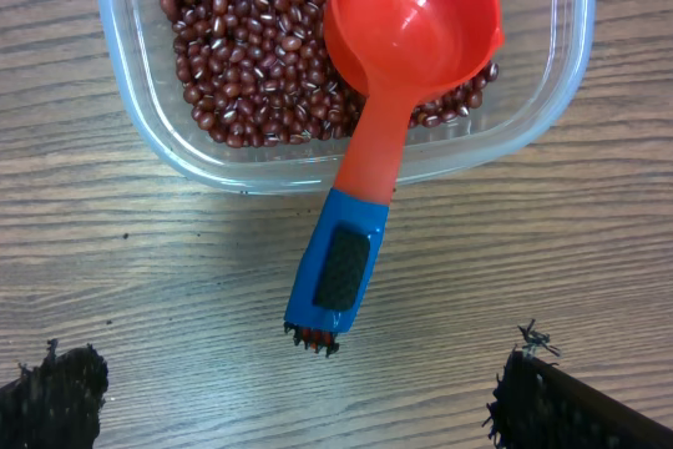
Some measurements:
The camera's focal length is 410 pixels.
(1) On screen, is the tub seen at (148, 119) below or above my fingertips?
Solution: Above.
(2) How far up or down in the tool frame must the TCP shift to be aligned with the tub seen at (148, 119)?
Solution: Up 4.7cm.
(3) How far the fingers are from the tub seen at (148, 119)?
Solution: 9.3cm.
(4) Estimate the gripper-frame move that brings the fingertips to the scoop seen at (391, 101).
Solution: Right 2.8cm, up 5.2cm, forward 7.0cm.
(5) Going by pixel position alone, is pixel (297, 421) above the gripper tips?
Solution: No.
